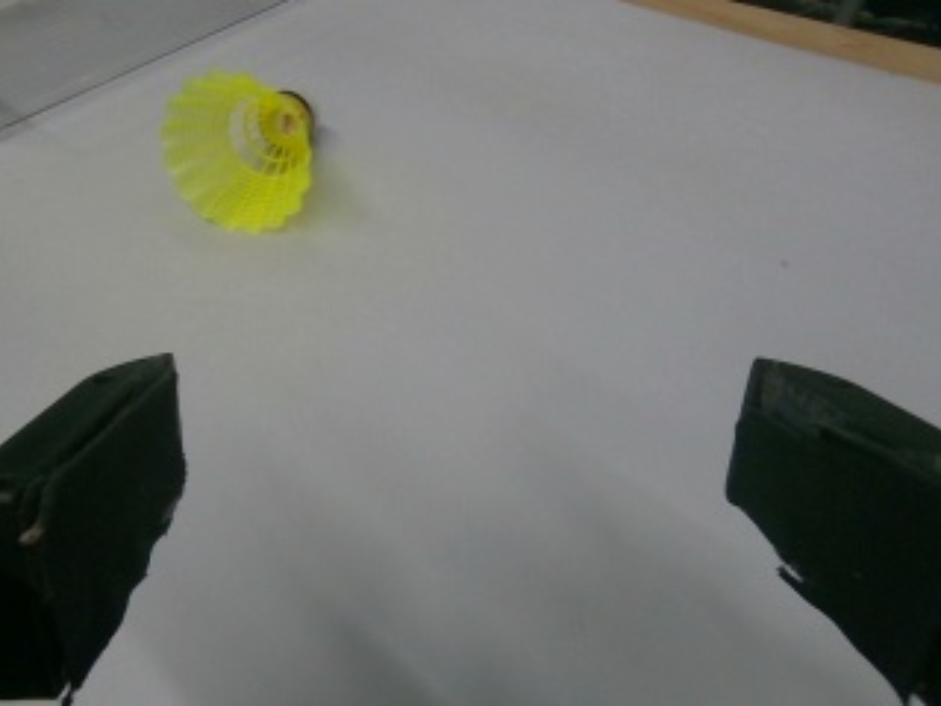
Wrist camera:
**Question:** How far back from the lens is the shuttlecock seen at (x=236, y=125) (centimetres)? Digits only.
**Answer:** 27.4

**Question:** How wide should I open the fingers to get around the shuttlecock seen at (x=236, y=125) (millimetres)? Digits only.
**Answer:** 60

